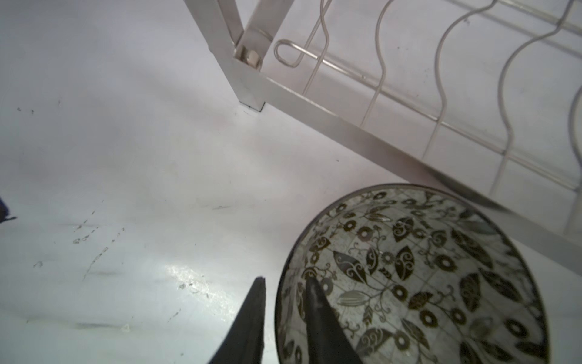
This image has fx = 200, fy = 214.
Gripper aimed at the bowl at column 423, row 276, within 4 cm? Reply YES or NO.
NO.
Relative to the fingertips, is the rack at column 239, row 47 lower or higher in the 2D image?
Higher.
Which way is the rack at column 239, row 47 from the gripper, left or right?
Left.
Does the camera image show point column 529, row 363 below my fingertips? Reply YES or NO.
YES.
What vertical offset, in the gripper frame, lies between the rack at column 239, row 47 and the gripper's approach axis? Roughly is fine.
Up by 9 cm.
